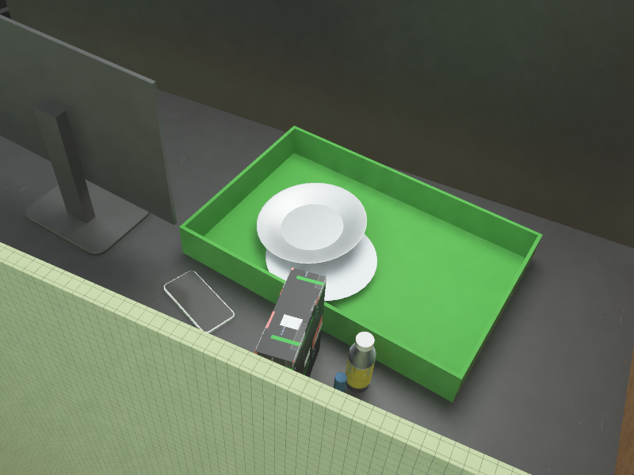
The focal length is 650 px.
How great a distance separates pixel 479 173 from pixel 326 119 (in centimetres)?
41.9

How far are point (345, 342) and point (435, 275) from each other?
0.25 metres

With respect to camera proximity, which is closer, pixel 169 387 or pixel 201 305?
pixel 169 387

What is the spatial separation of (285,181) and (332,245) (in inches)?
9.73

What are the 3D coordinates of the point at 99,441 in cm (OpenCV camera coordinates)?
(-30.1, 28.2, 90.3)

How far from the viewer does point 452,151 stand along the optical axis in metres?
1.61

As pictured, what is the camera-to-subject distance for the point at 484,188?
1.65 m

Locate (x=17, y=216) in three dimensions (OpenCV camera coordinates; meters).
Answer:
(-0.630, -0.044, 1.371)

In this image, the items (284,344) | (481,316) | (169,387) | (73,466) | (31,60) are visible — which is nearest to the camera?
(169,387)

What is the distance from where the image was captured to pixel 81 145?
4.008 ft

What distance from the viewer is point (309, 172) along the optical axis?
59.44 inches

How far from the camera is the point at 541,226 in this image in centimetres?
143.0

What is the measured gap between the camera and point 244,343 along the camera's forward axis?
1183 millimetres

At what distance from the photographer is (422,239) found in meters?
1.38

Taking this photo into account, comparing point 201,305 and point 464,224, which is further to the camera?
point 464,224

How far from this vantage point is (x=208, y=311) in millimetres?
1218

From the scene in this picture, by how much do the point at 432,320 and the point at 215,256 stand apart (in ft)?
1.42
